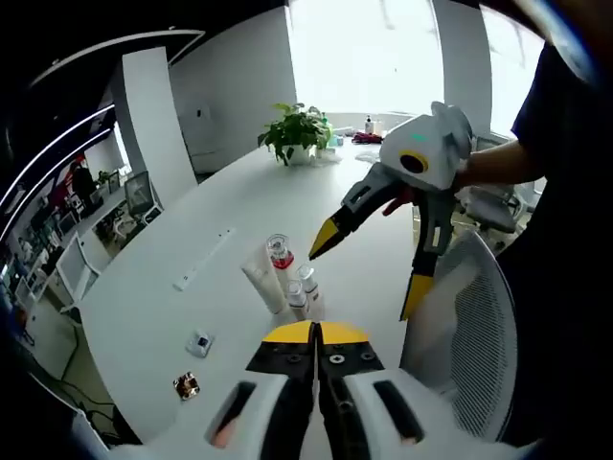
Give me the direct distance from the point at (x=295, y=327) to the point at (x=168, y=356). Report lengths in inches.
From the point at (x=295, y=327) to the point at (x=168, y=356) it is 18.3 inches.
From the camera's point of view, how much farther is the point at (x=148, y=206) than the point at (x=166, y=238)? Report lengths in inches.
The depth gap between the point at (x=166, y=238) and the farther point at (x=148, y=206) is 33.5 inches.
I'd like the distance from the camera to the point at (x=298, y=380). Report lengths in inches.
The camera sees the point at (x=298, y=380) at a depth of 2.1 inches.
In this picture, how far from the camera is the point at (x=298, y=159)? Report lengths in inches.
The camera is separated from the point at (x=298, y=159) by 40.9 inches.
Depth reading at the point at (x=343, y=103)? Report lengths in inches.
In this image, the depth of the point at (x=343, y=103) is roughly 80.9 inches.
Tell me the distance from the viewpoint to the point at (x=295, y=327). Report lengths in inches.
The depth of the point at (x=295, y=327) is 3.7 inches.
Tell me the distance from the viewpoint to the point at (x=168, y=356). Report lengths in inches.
The point at (x=168, y=356) is at a depth of 12.4 inches.
